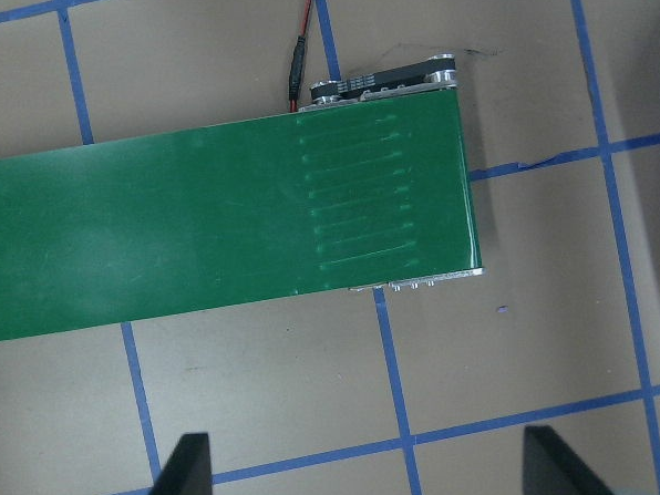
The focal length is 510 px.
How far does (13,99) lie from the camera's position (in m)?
0.483

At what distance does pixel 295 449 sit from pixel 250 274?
0.191 metres

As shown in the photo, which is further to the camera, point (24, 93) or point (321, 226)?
point (24, 93)

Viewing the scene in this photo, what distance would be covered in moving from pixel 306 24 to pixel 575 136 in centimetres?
27.5

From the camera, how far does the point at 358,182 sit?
41.8cm

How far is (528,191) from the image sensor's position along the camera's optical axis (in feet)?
1.594

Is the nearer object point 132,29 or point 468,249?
point 468,249

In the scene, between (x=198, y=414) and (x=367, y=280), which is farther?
(x=198, y=414)

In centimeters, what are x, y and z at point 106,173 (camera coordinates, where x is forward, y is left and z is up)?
(41.8, 18.3, 6.1)

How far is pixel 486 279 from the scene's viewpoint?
0.489 meters

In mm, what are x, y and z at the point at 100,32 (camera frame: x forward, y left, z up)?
(481, 217, 203)

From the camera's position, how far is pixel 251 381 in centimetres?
49.3

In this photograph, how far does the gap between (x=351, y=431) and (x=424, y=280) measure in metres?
0.177

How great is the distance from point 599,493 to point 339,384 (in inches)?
15.49

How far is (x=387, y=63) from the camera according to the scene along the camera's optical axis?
1.582ft

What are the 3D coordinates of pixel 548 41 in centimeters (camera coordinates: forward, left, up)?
(48.1, -20.6, 19.4)

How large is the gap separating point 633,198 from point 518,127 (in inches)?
5.09

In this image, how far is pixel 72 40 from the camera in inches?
18.94

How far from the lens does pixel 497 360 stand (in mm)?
492

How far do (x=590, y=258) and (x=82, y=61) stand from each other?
51.8 centimetres

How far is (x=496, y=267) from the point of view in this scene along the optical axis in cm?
48.9
